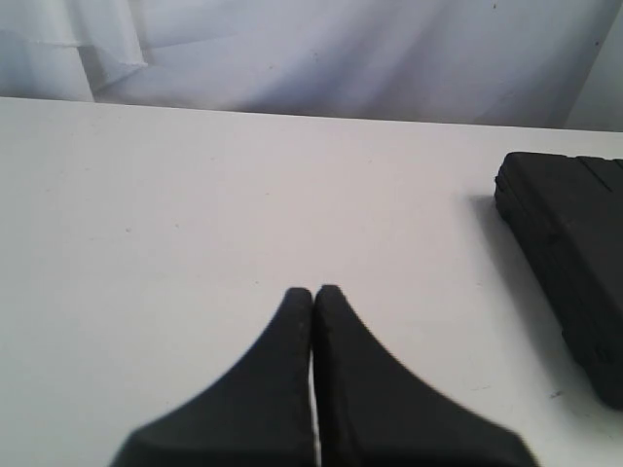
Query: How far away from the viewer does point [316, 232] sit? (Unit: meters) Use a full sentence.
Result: The z-distance from the camera to point [316, 232] is 0.45 m.
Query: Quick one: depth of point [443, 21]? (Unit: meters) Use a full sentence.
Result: The z-distance from the camera to point [443, 21] is 0.77 m.
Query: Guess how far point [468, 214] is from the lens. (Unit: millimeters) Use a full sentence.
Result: Seen from the camera, point [468, 214] lies at a depth of 490 mm.
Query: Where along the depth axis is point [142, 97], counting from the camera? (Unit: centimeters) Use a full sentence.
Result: In camera coordinates, point [142, 97] has a depth of 83 cm.
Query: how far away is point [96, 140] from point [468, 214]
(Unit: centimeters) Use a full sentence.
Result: A straight line from point [468, 214] to point [96, 140] would be 44 cm long.
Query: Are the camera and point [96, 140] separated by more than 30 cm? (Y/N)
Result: Y
